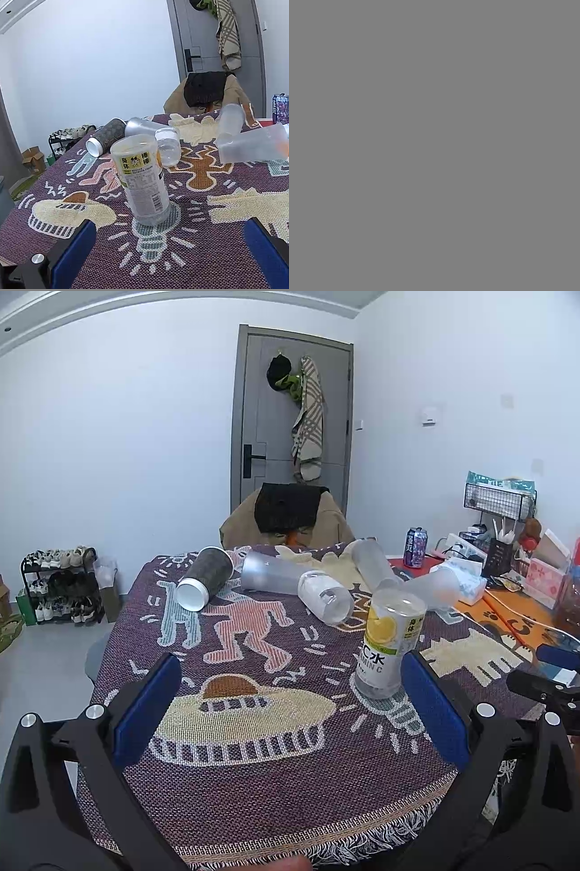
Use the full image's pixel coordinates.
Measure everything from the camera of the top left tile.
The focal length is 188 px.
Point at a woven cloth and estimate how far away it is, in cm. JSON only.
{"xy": [231, 249], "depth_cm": 22.1}
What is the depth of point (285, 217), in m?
0.24
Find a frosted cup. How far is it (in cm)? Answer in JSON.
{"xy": [139, 127], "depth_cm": 54.1}
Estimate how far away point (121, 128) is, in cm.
59.1
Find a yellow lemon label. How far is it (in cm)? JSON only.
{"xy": [144, 181], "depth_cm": 23.6}
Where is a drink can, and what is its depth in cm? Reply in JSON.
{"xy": [281, 109], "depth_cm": 52.6}
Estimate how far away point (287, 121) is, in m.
0.54
